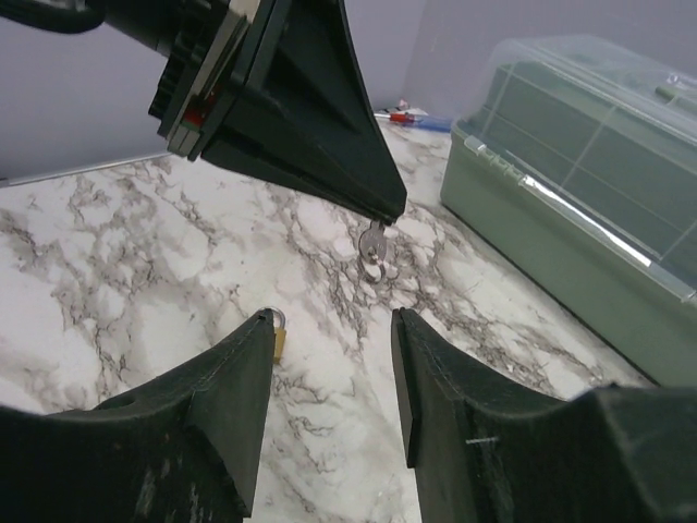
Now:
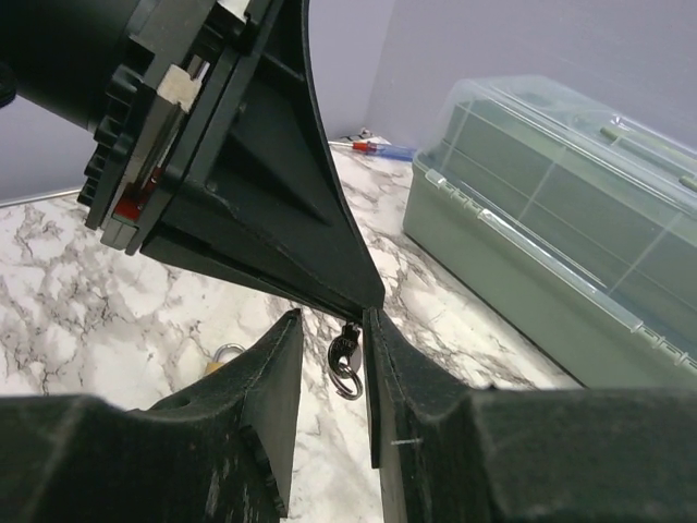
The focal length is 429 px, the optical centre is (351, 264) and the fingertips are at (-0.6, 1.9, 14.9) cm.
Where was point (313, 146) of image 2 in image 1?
[344, 66]
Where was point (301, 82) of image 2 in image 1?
[333, 4]
